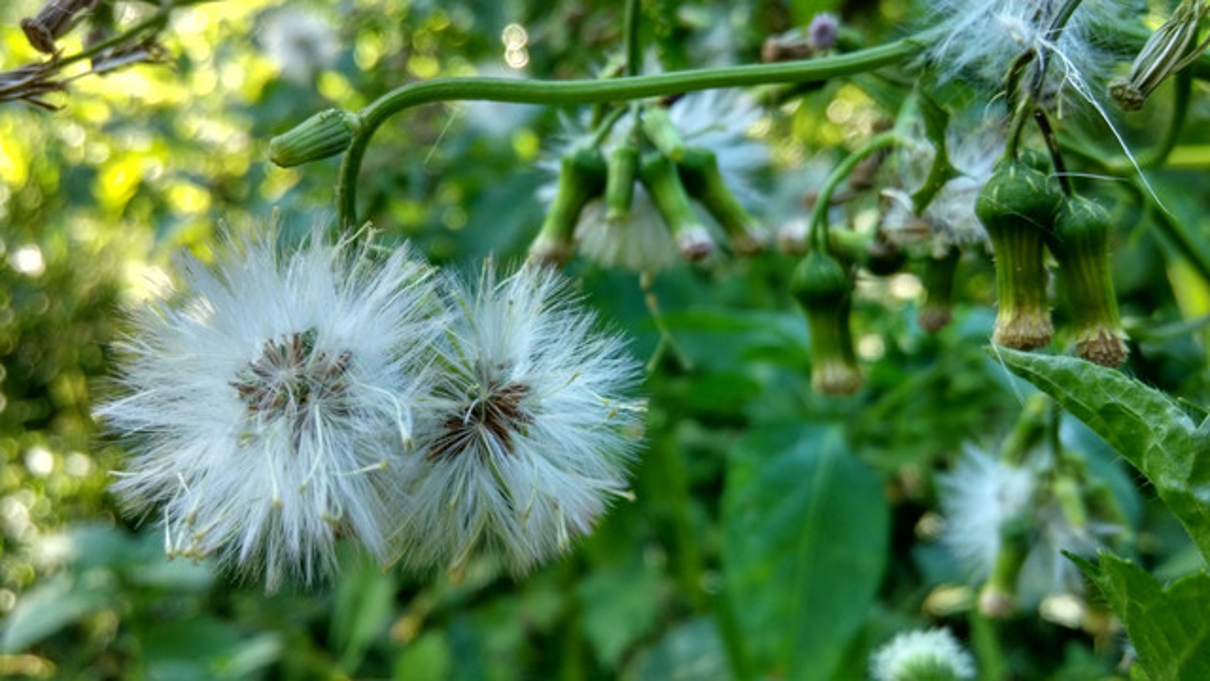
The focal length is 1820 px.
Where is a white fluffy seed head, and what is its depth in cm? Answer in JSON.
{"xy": [273, 400], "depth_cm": 12.3}
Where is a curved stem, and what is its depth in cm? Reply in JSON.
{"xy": [592, 97], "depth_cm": 12.4}
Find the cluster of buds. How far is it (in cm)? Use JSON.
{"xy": [660, 190], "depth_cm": 14.7}
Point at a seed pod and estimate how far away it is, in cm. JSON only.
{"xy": [1019, 250], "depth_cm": 12.5}
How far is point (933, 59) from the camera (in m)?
0.132
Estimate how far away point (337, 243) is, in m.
0.124
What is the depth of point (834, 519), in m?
0.176
